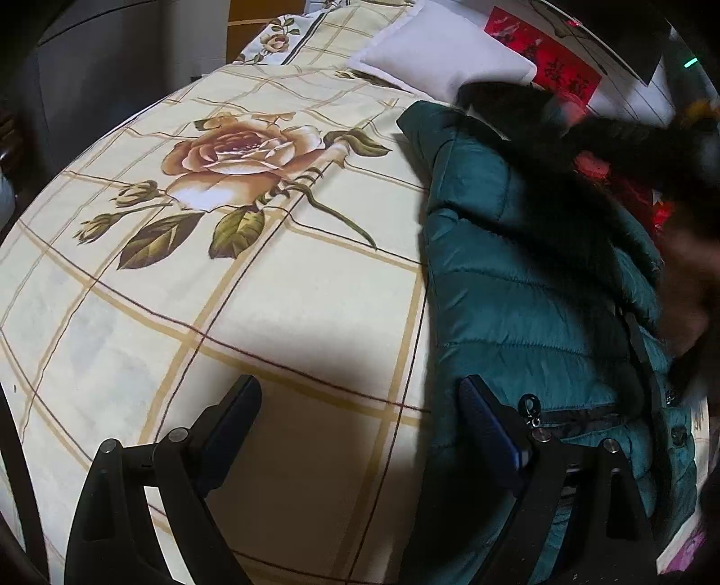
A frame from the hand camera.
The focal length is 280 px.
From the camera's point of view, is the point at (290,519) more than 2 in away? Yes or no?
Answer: yes
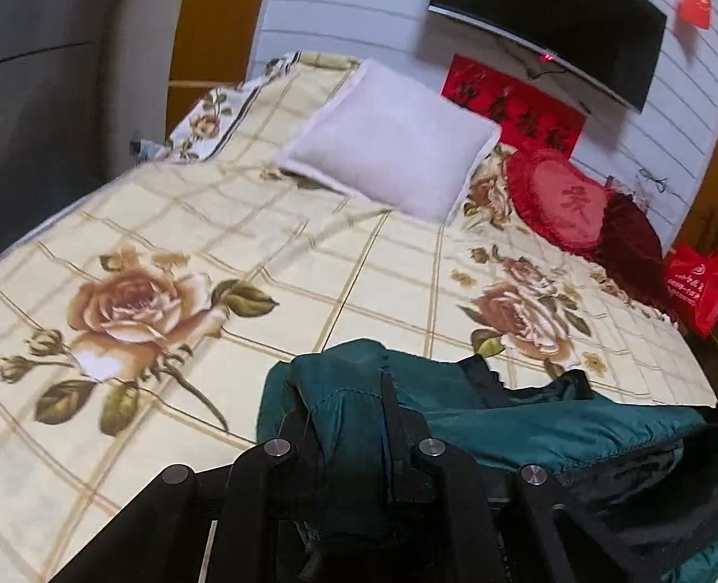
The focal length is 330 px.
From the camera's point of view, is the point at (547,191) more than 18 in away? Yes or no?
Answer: yes
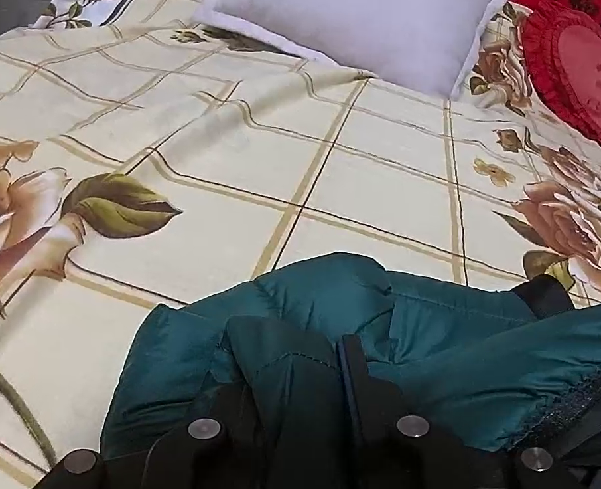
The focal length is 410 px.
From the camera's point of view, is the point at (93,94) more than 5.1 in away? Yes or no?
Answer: yes
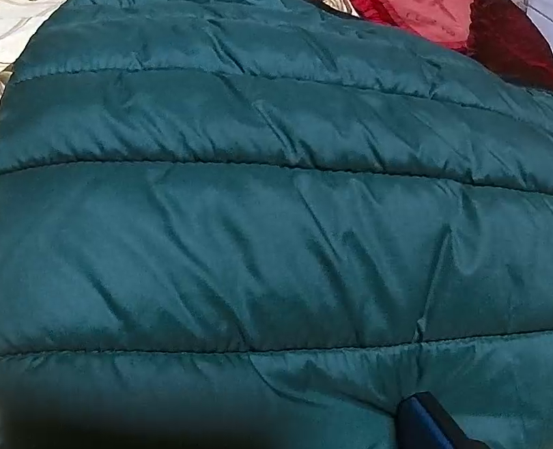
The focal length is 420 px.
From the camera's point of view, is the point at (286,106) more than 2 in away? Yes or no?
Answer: yes
